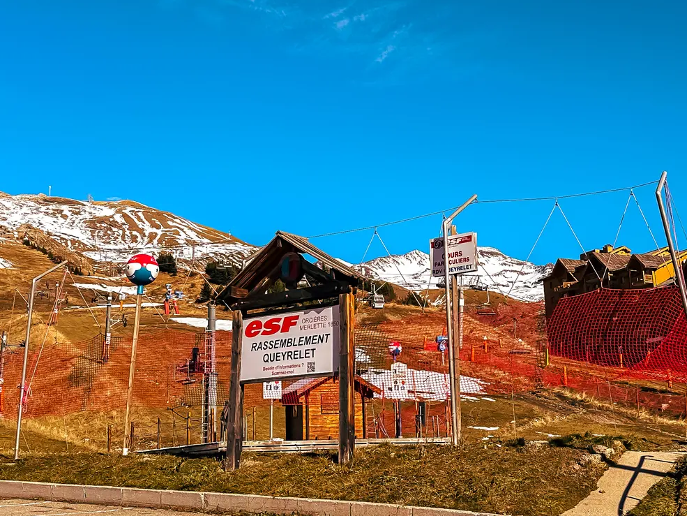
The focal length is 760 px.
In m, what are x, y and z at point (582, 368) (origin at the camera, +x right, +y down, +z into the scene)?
(14.37, 6.62, 44.90)

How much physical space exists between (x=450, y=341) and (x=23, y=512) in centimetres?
999

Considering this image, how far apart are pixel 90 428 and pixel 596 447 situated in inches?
980

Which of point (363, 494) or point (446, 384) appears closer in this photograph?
point (363, 494)

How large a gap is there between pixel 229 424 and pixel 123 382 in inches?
926

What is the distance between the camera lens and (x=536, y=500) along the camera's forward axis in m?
14.4

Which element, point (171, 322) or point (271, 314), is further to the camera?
point (171, 322)

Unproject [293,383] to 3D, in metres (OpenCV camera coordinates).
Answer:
(-1.82, 4.69, 28.88)

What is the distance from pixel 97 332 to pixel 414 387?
120 ft

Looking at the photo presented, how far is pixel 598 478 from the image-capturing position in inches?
633

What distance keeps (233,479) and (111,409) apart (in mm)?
21065

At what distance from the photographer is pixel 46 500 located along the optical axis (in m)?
18.2

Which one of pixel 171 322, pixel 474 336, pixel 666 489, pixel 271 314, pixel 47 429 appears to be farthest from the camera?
pixel 171 322

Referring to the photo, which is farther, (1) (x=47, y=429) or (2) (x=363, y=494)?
(1) (x=47, y=429)

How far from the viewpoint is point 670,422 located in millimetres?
34461

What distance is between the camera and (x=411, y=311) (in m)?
77.7

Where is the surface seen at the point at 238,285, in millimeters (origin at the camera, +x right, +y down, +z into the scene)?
(-2618, 711, 19744)

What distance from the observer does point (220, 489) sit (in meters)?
17.2

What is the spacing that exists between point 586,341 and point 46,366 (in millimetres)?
29866

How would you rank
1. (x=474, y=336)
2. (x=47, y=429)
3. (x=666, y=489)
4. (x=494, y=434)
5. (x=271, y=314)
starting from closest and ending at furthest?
(x=666, y=489), (x=271, y=314), (x=494, y=434), (x=47, y=429), (x=474, y=336)

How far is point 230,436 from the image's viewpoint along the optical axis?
18738mm

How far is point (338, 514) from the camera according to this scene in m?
14.6

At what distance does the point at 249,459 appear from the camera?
19.5m
